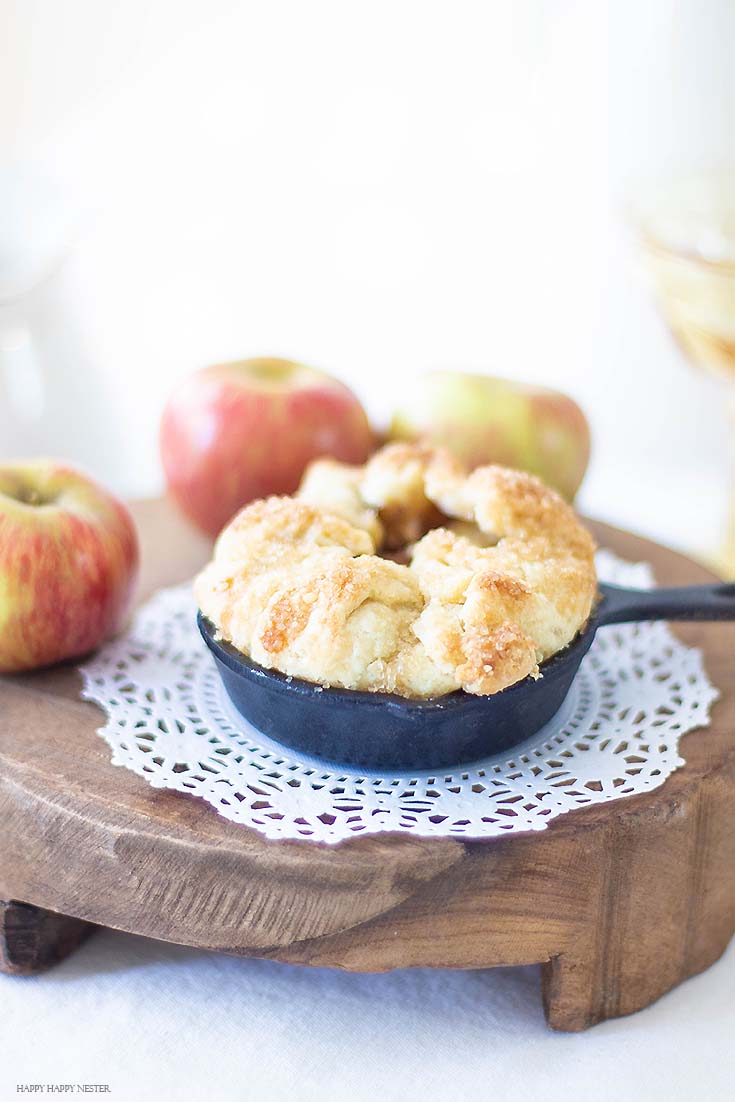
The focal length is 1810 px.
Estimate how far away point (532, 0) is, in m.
0.965
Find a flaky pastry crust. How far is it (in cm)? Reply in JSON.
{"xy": [417, 606], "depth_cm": 55.6}
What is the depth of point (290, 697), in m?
0.539
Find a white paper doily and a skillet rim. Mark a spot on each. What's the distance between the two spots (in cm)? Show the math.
White paper doily: at (350, 803), depth ~ 53.6 cm
Skillet rim: at (385, 700), depth ~ 52.8 cm
Gap in the image plane ~ 3.3 cm
Depth gap = 53.6 - 52.8 = 0.8 cm
Distance = sqrt(gap in the image plane**2 + depth gap**2) = sqrt(3.3**2 + 0.8**2) = 3.4 cm
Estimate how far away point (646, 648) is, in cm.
64.4
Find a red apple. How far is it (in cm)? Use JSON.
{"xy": [255, 434], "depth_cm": 72.2}
